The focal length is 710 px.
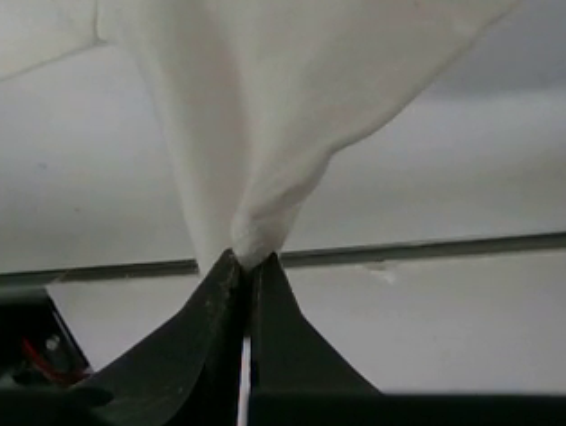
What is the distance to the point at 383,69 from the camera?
251 millimetres

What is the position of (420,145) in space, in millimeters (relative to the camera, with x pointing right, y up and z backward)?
(64, 32, -331)

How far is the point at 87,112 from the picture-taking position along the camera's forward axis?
0.44 metres

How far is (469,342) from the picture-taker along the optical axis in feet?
1.22

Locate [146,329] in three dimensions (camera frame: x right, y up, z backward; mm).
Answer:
(-99, -84, -521)

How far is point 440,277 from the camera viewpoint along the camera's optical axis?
0.36 m

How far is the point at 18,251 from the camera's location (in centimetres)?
57.2

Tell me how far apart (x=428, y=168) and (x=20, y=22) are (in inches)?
9.87

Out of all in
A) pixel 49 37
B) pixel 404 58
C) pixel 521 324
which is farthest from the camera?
pixel 49 37

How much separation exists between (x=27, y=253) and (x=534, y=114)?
41.7cm

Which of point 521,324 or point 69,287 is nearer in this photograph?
point 521,324

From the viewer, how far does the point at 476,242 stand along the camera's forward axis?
0.34 metres

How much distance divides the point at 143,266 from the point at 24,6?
7.45 inches

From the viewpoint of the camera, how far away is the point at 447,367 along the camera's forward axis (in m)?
0.39

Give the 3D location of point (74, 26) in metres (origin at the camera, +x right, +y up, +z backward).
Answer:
(-0.116, 0.104, -0.386)

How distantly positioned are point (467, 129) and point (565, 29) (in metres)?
0.06

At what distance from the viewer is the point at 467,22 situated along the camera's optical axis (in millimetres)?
258

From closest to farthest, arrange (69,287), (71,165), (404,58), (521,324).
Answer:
(404,58) → (521,324) → (71,165) → (69,287)

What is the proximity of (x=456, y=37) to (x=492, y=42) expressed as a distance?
0.04 metres

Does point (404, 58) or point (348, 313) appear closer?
point (404, 58)

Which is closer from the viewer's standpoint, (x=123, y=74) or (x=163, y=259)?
(x=123, y=74)

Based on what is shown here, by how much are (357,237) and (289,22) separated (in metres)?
0.15

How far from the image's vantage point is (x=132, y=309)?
51.7cm
